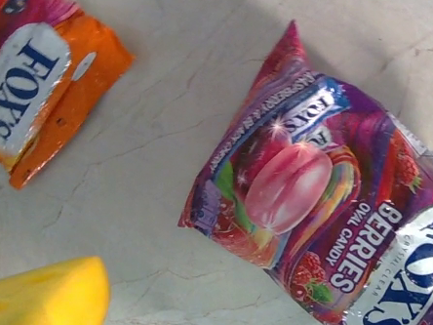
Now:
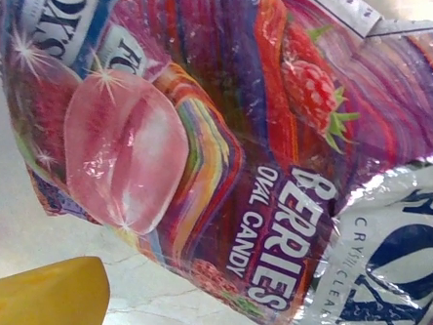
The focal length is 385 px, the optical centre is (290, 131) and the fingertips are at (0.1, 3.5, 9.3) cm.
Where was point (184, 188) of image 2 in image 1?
[316, 209]
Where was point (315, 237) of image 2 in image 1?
[380, 245]
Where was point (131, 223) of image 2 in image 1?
[275, 225]
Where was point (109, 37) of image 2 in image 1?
[316, 129]
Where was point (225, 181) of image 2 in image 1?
[339, 209]
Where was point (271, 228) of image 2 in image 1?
[355, 239]
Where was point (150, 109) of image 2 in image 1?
[315, 165]
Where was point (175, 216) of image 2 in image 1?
[307, 223]
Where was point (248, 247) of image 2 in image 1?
[341, 247]
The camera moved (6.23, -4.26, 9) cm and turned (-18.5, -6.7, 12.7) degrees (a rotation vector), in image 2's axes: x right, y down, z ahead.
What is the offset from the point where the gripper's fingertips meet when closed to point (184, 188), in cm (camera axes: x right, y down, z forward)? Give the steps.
In image 1: (316, 209)
Lens distortion: small
With the camera's turn undone = (316, 209) rotated by (18.5, 6.7, -12.7) degrees = (364, 72)
Disparity in x = 364 − 184 = 180 px
Pixels from centre = 364 − 290 = 74 px
Depth = (focal length × move right − pixels from centre × move ahead) ÷ disparity = (385 × 6.23 − 74 × 9) ÷ 180 = (2398.55 − 666) ÷ 180 = 1732.55 ÷ 180 = 9.6 cm
Right of the camera = (x − centre x) × depth ÷ focal length = (184 − 290) × 9.6 ÷ 385 = -2.6 cm
Down from the camera = (y − centre y) × depth ÷ focal length = (188 − 131) × 9.6 ÷ 385 = 1.4 cm
Offset = (right, down, depth) − fingertips = (-2.6, 1.4, 9.6) − (0.1, 3.5, 9.3) = (-2.7, -2.1, 0.3) cm
Would closing now pinch that exact spot? maybe
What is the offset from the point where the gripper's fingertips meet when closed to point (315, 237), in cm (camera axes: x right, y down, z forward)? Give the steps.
In image 1: (380, 245)
Lens distortion: small
With the camera's turn undone = (380, 245) rotated by (18.5, 6.7, -12.7) degrees = (435, 93)
Disparity in y = 93 − 237 = -144 px
Pixels from centre = 93 − 131 = -38 px
Depth = (focal length × move down − pixels from centre × move ahead) ÷ disparity = (385 × (-4.26) − (-38) × 9) ÷ (-144) = (-1640.1 − (-342)) ÷ (-144) = -1298.1 ÷ (-144) = 9.0 cm
Right of the camera = (x − centre x) × depth ÷ focal length = (315 − 290) × 9.0 ÷ 385 = 0.6 cm
Down from the camera = (y − centre y) × depth ÷ focal length = (237 − 131) × 9.0 ÷ 385 = 2.5 cm
Offset = (right, down, depth) − fingertips = (0.6, 2.5, 9.0) − (0.1, 3.5, 9.3) = (0.5, -1.0, -0.3) cm
Would closing now pinch that exact spot? yes
